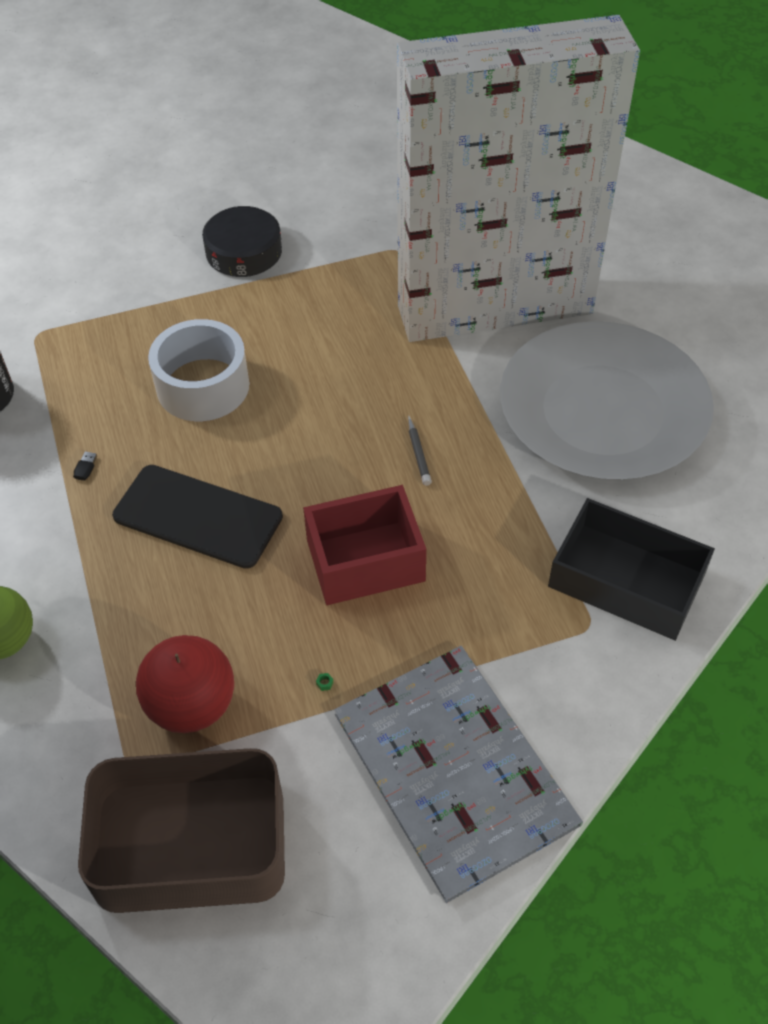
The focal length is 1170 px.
Operator: Is the can near (242, 241) at a shallower depth than the bin near (183, 830)? Return a boolean.
Robot: False
Operator: The spot at (391, 249) from the spot at (354, 505), distance? Answer in m.
Robot: 0.394 meters
Operator: What's the z-distance of the spot at (276, 18) from the camera? Answer in m.
Robot: 1.585 meters
Operator: please estimate depth for the tray near (630, 568)
Answer in m.
Robot: 1.042 meters
Operator: Estimate depth: the spot at (354, 505). Answer in m.
Robot: 1.035 meters
Operator: Distance from the can near (242, 241) to the spot at (276, 18)? Answer in m.
Robot: 0.496 meters
